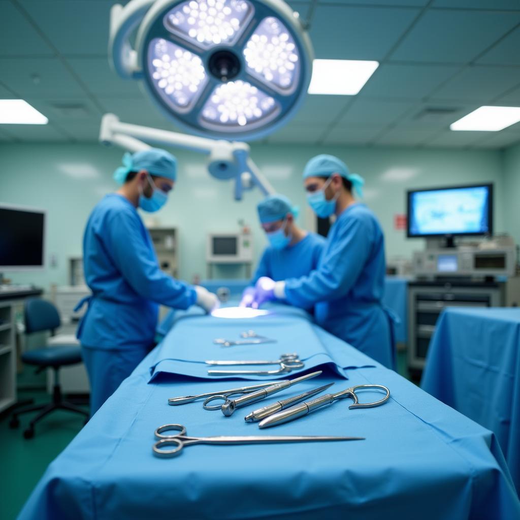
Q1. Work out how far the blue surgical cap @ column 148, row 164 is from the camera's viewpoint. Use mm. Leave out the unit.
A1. 2149

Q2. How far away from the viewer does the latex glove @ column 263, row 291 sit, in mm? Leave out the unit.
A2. 2319

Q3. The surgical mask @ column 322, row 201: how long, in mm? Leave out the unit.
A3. 195

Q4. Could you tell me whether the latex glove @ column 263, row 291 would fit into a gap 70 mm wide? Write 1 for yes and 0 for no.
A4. 0

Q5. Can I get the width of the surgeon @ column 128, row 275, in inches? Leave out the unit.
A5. 21.6

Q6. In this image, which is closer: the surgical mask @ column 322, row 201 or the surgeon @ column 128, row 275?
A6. surgeon

